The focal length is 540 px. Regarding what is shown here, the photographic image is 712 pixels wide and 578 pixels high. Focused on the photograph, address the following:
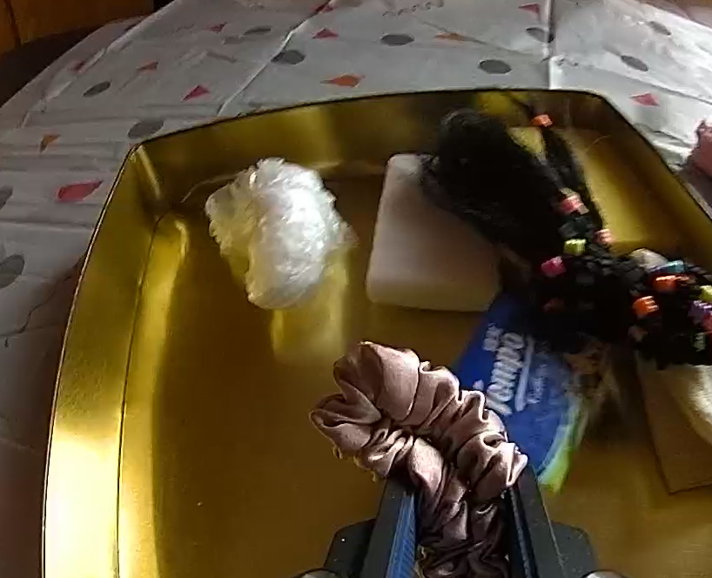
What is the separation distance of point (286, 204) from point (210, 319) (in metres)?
0.069

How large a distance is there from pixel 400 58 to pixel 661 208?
0.893ft

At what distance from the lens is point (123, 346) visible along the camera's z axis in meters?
0.236

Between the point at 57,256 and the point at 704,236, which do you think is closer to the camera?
the point at 704,236

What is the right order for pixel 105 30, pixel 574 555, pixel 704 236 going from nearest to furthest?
pixel 574 555 < pixel 704 236 < pixel 105 30

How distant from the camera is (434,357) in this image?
223 mm

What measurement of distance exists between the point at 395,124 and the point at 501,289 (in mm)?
128

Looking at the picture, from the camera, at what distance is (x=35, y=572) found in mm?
174

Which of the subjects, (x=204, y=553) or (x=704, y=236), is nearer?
(x=204, y=553)

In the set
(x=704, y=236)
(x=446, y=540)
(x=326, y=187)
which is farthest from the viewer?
(x=326, y=187)

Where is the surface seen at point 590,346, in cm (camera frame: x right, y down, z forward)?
(9.0, 2.1, 19.1)

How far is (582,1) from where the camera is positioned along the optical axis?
0.515 metres

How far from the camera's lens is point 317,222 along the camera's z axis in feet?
0.761

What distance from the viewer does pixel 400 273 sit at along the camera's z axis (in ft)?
0.751

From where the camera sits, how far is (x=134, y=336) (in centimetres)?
24.8

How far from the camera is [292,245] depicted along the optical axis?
8.75 inches

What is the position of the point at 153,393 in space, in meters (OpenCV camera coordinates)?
(-0.093, 0.044, 0.227)

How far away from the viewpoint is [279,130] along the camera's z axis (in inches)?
11.39

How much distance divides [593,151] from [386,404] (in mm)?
227

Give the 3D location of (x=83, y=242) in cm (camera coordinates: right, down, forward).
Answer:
(-17.2, -3.2, 30.3)

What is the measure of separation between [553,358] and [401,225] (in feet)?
0.314

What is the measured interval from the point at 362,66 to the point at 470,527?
15.63 inches

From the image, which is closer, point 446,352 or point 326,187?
point 446,352
